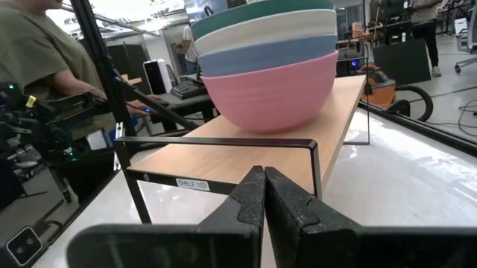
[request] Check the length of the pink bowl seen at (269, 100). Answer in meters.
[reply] 0.123
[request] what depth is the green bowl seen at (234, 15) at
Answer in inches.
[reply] 8.1
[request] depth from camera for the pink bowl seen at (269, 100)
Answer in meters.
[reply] 0.232
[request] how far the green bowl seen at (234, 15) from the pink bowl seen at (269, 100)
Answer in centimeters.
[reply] 8.1
